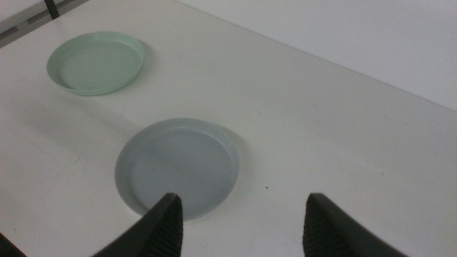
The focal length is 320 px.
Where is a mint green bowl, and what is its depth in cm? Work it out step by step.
Pixel: (96, 63)
Edge pixels: (47, 69), (144, 57)
Apparent size = √((144 - 47)² + (69 - 57)²) = 98 px
Actual size ≈ 18.5 cm
Distance from the camera = focal length × actual size / apparent size = 320 × 18.5 / 98 = 60.4 cm
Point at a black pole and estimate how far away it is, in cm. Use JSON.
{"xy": [53, 11], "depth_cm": 75.9}
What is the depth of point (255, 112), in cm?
58.1
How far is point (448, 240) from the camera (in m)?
0.437
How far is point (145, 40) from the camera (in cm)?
71.2
